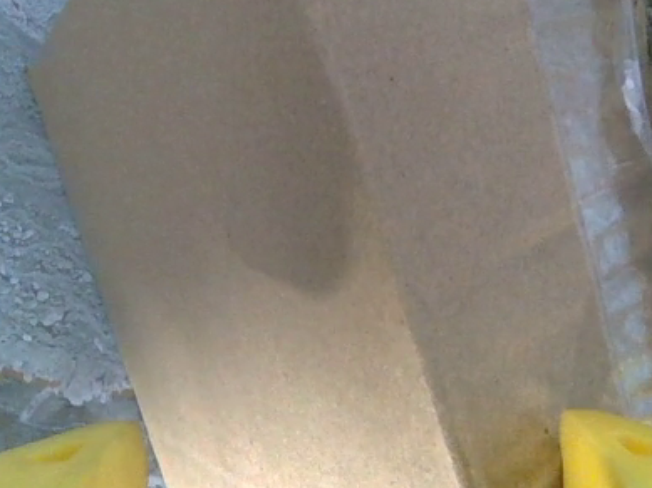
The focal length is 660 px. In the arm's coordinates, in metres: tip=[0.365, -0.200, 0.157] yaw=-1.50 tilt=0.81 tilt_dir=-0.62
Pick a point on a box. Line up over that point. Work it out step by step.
Box: pixel (347, 84)
Spot straight below the gripper: (340, 454)
Gap right in the picture ≈ -0.012 m
Gap up in the picture ≈ 0.047 m
Picture right, in the arm's axes = (cos(yaw), sin(yaw)) = (cos(-1.50), sin(-1.50)) = (0.071, -0.997)
Picture up, in the arm's axes = (-sin(yaw), cos(yaw)) = (0.997, 0.071)
Move = gap right × picture right + gap up × picture up = -0.012 × (0.071, -0.997) + 0.047 × (0.997, 0.071) = (0.046, 0.015) m
New position = tip + move = (0.365, -0.200) + (0.046, 0.015) = (0.411, -0.185) m
Length of the move = √(0.046² + 0.015²) = 0.048 m
Already lined up (within 0.02 m)? 0.048 ≥ 0.02, so no
